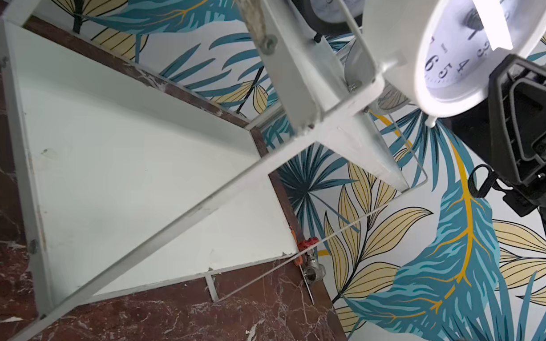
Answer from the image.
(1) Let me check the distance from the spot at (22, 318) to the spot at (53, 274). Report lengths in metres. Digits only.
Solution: 0.173
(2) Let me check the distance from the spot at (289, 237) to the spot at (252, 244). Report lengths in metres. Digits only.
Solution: 0.089
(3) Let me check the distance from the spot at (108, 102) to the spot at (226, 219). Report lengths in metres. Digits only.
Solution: 0.146
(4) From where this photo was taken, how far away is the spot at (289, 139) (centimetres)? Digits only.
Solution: 11.1
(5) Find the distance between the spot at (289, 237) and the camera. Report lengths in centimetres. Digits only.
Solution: 41.8
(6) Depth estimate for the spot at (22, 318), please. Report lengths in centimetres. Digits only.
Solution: 30.1
